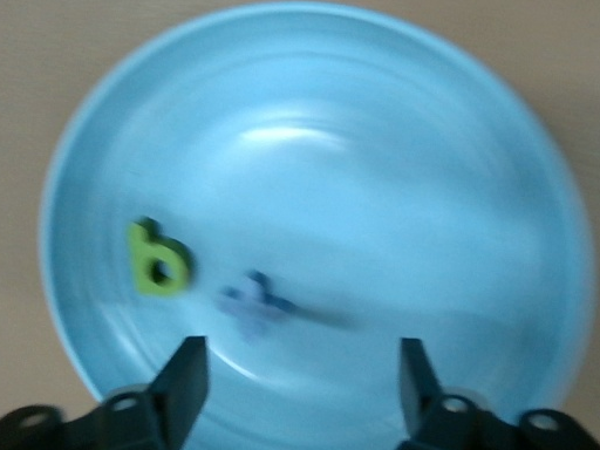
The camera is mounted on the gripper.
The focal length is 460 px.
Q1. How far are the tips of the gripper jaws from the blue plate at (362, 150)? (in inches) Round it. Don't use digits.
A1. Three inches

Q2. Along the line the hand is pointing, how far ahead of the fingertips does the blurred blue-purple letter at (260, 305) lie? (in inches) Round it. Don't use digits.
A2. One inch

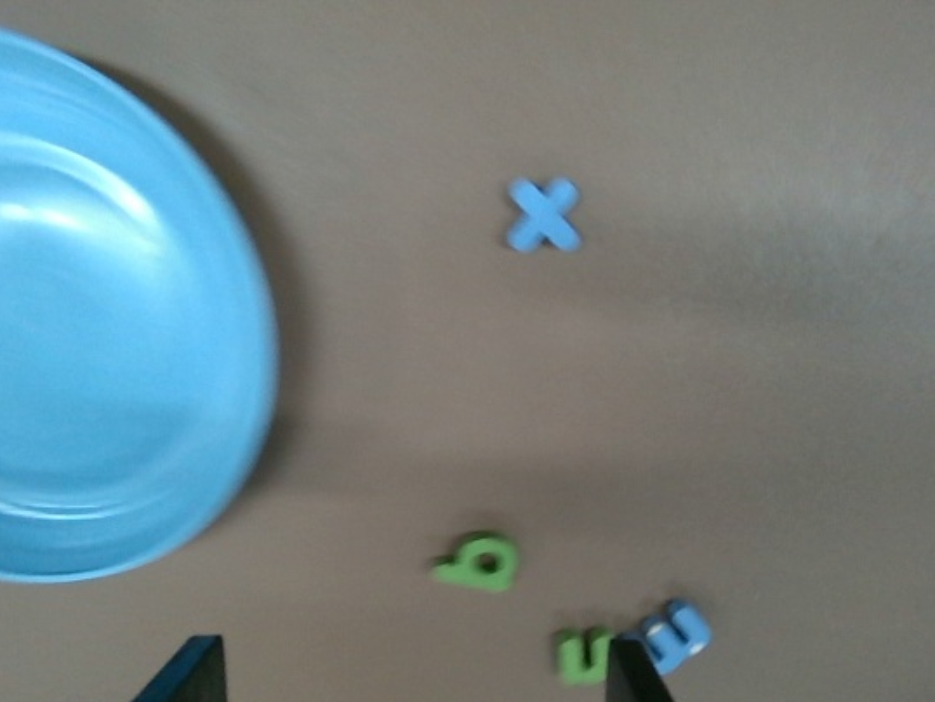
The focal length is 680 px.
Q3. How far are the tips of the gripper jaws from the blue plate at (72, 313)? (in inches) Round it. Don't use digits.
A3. Eight inches

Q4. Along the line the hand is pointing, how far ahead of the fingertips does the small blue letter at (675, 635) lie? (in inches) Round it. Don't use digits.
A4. Five inches

